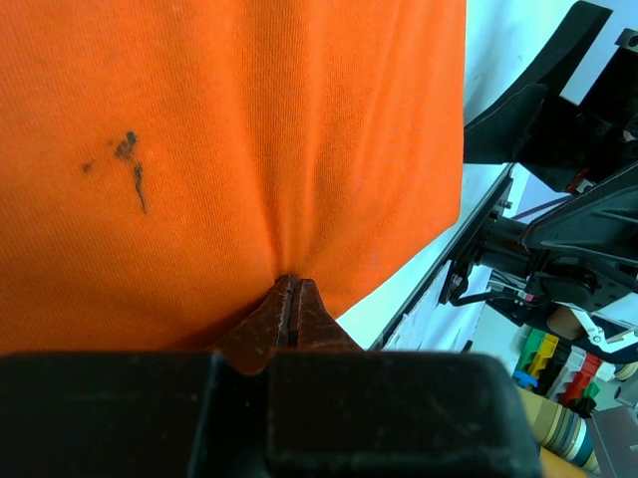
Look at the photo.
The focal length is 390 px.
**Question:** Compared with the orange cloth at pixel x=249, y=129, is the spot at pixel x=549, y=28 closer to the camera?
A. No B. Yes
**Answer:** A

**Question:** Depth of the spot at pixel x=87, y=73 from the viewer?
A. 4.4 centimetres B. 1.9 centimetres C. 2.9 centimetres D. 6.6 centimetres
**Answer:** D

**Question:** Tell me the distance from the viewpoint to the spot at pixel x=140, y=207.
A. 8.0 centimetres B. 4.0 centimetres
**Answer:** A

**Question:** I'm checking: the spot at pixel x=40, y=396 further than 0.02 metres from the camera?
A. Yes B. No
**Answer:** A

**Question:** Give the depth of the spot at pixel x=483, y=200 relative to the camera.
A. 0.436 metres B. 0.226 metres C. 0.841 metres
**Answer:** A

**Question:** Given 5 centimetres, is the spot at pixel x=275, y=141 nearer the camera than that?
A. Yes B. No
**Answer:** B

